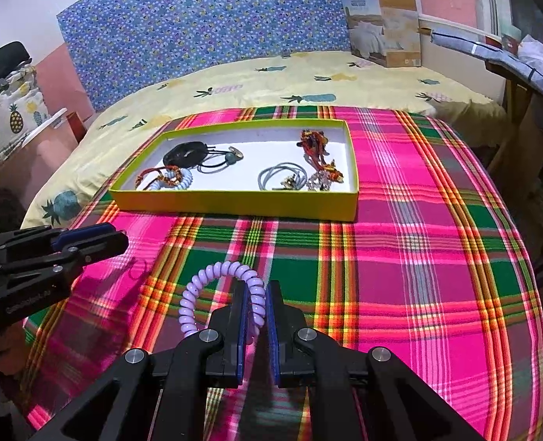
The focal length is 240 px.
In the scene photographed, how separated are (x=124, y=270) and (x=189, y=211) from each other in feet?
0.299

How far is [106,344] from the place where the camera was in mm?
144

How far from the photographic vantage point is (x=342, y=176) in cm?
24.1

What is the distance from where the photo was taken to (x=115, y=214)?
259 mm

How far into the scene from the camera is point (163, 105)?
842 millimetres

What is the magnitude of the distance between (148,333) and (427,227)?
257mm

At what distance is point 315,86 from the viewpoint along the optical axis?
0.743 m

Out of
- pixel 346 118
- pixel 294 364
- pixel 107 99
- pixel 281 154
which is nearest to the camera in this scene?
pixel 294 364

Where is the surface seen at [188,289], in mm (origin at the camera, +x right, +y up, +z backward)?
(-48, -40, -130)

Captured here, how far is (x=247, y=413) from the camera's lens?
0.362ft

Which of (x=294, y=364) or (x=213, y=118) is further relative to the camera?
(x=213, y=118)

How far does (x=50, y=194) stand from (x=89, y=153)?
7.95 inches

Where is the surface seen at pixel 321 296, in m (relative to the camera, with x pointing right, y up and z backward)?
(0.037, -0.054, -0.164)

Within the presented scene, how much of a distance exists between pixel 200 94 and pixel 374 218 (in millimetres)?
915

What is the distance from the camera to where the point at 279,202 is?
206 millimetres

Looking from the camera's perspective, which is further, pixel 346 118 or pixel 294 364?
pixel 346 118

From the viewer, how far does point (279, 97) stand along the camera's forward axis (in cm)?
68.7

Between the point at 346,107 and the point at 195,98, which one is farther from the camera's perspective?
the point at 195,98

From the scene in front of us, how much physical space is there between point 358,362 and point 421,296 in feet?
0.399

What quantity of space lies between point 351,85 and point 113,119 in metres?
1.063

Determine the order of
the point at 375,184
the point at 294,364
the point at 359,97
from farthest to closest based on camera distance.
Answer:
1. the point at 359,97
2. the point at 375,184
3. the point at 294,364

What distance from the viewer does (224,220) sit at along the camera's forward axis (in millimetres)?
228

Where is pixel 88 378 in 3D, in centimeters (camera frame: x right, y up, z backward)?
(-14.7, -12.9, -12.0)
